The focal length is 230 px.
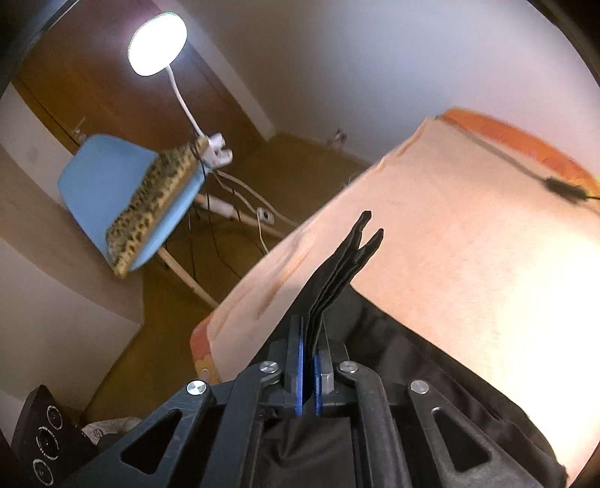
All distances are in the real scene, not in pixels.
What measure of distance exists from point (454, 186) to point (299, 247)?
202 millimetres

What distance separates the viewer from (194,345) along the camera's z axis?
10.79 inches

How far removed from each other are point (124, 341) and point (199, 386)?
1.299 m

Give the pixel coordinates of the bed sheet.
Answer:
[450, 225]

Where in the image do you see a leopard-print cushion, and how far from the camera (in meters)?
(149, 210), 0.397 meters

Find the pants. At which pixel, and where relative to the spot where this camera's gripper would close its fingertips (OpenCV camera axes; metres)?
(345, 262), offset (0.026, -0.035, 0.014)

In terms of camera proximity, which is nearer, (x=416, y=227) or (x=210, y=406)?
(x=210, y=406)

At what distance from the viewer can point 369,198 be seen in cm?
27.1

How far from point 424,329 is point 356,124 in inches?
27.54

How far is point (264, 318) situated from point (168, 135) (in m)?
1.097

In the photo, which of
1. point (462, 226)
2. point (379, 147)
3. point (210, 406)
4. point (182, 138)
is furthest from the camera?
point (182, 138)

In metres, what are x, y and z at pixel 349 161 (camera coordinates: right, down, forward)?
(0.192, -0.398, 0.879)

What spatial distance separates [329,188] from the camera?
862 millimetres

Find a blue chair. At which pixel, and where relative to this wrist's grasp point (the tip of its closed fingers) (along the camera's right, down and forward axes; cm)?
(112, 180), offset (-62.5, -29.8, 42.1)

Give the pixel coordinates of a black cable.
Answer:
[563,187]

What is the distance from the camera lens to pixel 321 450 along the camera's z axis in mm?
151

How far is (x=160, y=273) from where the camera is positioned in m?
1.055

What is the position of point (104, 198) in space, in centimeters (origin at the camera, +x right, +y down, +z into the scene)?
(-64.1, -19.8, 53.9)

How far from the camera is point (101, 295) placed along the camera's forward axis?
0.792 metres

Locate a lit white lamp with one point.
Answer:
[157,43]

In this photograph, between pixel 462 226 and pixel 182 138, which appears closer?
pixel 462 226

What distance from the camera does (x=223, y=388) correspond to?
7.0 centimetres

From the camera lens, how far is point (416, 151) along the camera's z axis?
0.278 metres
